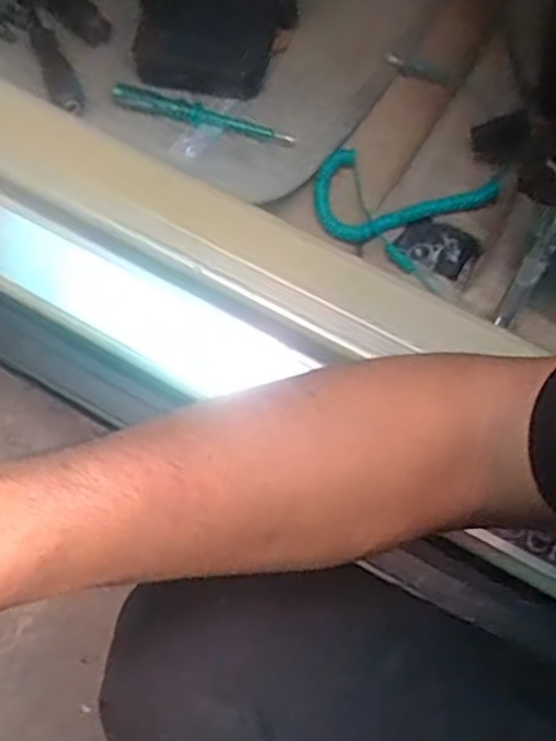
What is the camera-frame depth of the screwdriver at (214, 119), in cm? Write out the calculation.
Opposite edges: (111, 91), (294, 138)
Actual size across the line of sight ≈ 14.7 cm
Size in pixels = √((294 - 111)² + (138 - 91)²) = 189 px
Focal length ≈ 780 px
Depth = focal length · actual size / size in pixels = 780 · 14.7 / 189 = 60.7 cm
